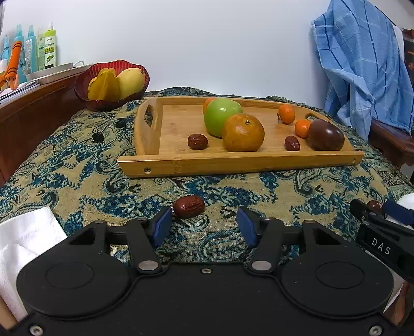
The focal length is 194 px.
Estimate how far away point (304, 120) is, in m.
0.32
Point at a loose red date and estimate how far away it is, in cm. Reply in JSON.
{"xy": [189, 206], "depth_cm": 16.9}
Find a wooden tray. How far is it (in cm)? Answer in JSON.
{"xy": [232, 165], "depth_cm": 22.2}
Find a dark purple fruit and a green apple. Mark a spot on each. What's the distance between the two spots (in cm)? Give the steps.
Dark purple fruit: at (326, 135), depth ≈ 25.5 cm
Green apple: at (219, 114), depth ≈ 26.6 cm
Difference in the image plane ≈ 16.9 cm
Depth difference = 26.6 − 25.5 = 1.1 cm
Straight-line distance = √(difference in the image plane² + depth difference²) = √(16.9² + 1.1²) = 16.9 cm
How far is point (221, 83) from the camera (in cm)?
71.1
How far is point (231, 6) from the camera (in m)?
0.54
